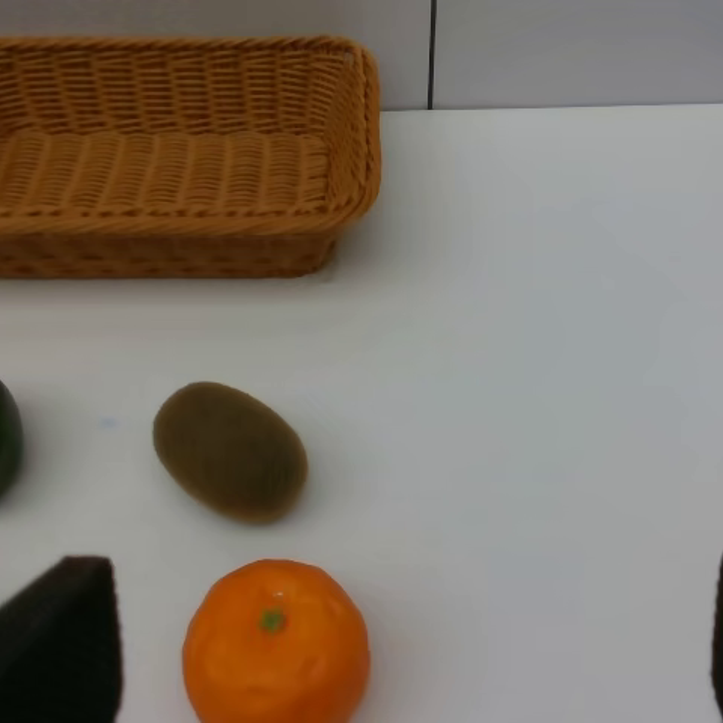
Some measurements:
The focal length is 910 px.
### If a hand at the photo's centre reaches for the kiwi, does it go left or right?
left

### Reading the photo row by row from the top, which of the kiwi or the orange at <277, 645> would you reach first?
the kiwi

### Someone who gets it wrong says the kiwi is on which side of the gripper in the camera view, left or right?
right

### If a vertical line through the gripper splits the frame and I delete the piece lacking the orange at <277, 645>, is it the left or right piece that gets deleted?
right

